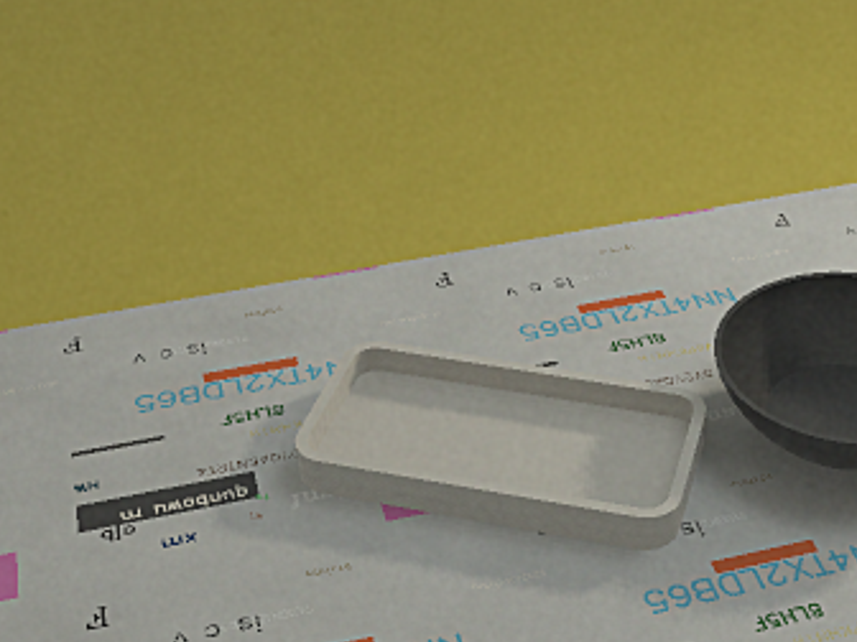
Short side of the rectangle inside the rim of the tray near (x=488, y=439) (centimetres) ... 8.3 centimetres
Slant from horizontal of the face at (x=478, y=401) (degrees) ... 1 degree
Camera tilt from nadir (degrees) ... 53 degrees
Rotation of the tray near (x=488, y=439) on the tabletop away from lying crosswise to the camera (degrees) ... 18 degrees
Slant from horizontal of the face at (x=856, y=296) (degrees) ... 66 degrees
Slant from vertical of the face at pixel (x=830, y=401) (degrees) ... 90 degrees
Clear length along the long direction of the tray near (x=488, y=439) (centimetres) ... 17.5 centimetres
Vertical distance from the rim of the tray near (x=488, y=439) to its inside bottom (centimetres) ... 1.5 centimetres
